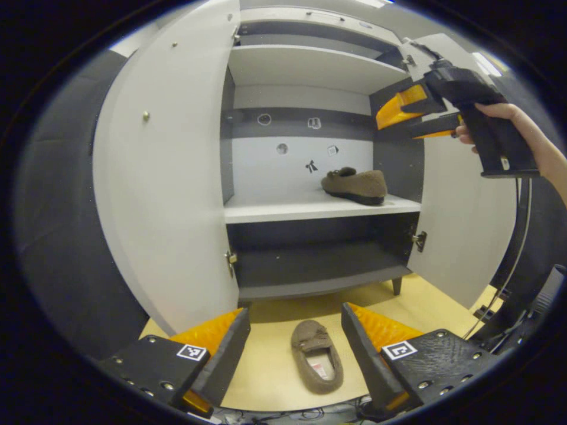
**Question:** I want to know how far the spot at pixel (195, 342) is from the camera. Report lengths in inches. Reply in plain English.
**Answer:** It's 3.1 inches away.

**Question:** Farther one, the spot at pixel (282, 244) or the spot at pixel (238, 316)? Reply in plain English.
**Answer:** The spot at pixel (282, 244) is further.

**Question:** How far is the spot at pixel (361, 246) located from the spot at pixel (282, 244)? Report lengths in inches. Reply in plain English.
**Answer:** Approximately 11.1 inches.

**Question:** Estimate depth: the spot at pixel (419, 213). Report lengths in inches. Reply in plain English.
**Answer:** Its depth is about 16.7 inches.

**Question:** is the spot at pixel (283, 161) further away than 12 inches from cam
Yes or no?
**Answer:** yes

**Question:** The spot at pixel (238, 316) is how far from the spot at pixel (283, 161)? Report lengths in inches. Reply in plain English.
**Answer:** About 21.9 inches.

**Question:** The spot at pixel (381, 221): less than 40 inches from camera? Yes or no?
**Answer:** yes

